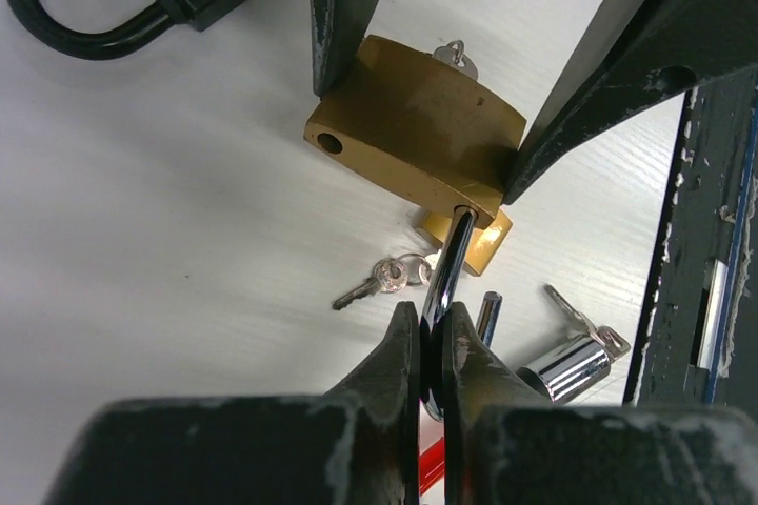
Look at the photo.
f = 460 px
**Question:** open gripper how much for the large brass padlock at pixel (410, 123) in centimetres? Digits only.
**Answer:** 5.8

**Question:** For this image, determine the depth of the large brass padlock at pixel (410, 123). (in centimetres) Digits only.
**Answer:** 14.2

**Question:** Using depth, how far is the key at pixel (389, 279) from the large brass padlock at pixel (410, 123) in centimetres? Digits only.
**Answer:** 7.7

